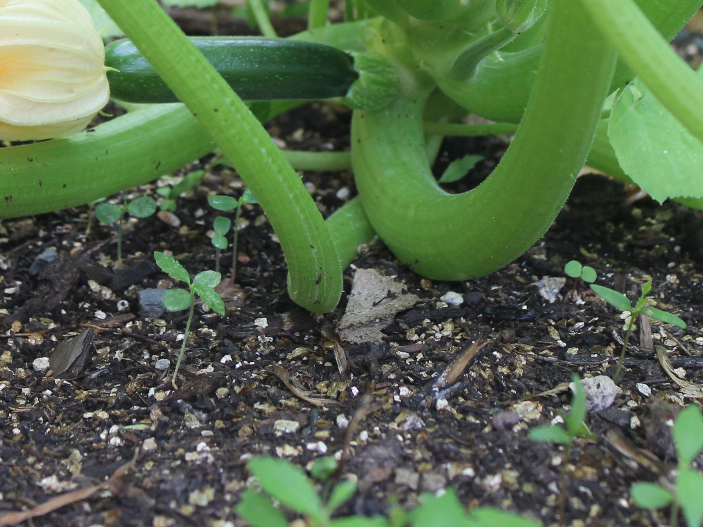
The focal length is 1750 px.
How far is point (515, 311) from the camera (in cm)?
52.6
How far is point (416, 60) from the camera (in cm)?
56.2
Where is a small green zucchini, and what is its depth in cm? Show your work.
Location: (240, 72)
Edges: (106, 75), (353, 68)
Size in pixels = √((353 - 106)² + (75 - 68)²) = 247 px
True size ≈ 7.7 cm
Depth = focal length · true size / size in pixels = 1750 · 7.7 / 247 = 54.6 cm
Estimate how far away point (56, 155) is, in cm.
52.0
